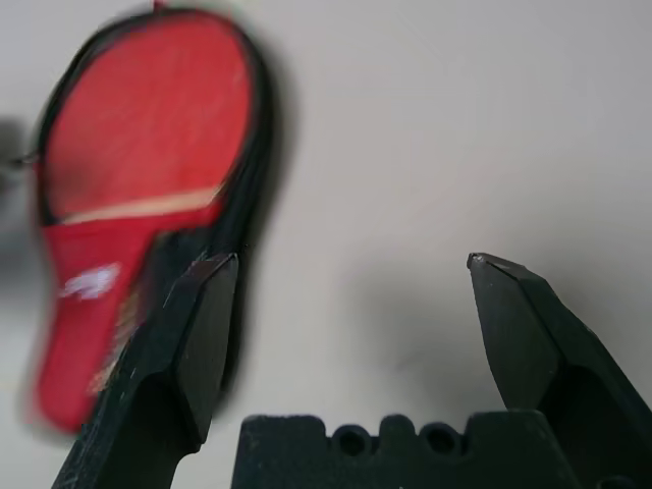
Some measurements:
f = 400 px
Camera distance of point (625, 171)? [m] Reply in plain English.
Seen from the camera, point (625, 171) lies at a depth of 0.197 metres.
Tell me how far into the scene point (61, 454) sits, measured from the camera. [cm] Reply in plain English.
From where the picture was taken, point (61, 454) is about 22.6 centimetres away.
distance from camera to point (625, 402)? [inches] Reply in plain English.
Point (625, 402) lies at roughly 2.6 inches from the camera.
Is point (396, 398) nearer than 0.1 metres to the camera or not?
No.
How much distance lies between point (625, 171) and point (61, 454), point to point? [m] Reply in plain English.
The distance separating point (625, 171) and point (61, 454) is roughly 0.339 metres.
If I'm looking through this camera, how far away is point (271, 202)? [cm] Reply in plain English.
Measured from the camera, point (271, 202) is 25.1 centimetres away.
